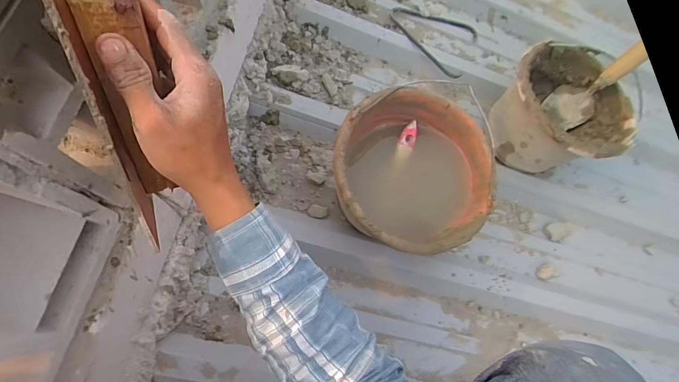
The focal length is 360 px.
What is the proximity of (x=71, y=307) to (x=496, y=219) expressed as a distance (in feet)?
2.274

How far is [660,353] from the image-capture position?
2.392 feet

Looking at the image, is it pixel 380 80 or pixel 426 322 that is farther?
pixel 380 80

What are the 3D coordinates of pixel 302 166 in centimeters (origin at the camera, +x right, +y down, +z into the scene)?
(-6.5, -4.3, 63.2)

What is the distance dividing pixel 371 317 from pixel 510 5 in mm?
753

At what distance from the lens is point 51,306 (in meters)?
0.337

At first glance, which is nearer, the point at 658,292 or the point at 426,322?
the point at 426,322

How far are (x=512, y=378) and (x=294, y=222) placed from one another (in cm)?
40.0

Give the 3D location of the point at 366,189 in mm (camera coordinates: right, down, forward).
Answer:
(47, -2, 615)

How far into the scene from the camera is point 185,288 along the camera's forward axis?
20.14 inches

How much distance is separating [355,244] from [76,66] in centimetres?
47.4

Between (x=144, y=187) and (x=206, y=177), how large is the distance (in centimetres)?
9.0

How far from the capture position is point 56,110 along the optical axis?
275 mm

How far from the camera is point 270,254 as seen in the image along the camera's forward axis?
292 mm

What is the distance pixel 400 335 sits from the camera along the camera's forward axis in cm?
60.7

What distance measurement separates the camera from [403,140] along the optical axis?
582mm

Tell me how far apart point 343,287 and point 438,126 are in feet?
1.013

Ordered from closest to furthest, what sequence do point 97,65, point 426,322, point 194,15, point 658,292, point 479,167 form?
1. point 97,65
2. point 194,15
3. point 479,167
4. point 426,322
5. point 658,292

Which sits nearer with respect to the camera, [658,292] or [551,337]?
[551,337]

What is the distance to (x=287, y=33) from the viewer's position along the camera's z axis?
27.23 inches

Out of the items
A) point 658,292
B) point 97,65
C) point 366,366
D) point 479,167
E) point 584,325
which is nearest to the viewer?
point 97,65

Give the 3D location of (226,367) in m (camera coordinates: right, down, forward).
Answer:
(-0.154, 0.240, 0.491)

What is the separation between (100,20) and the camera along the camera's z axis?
0.726ft
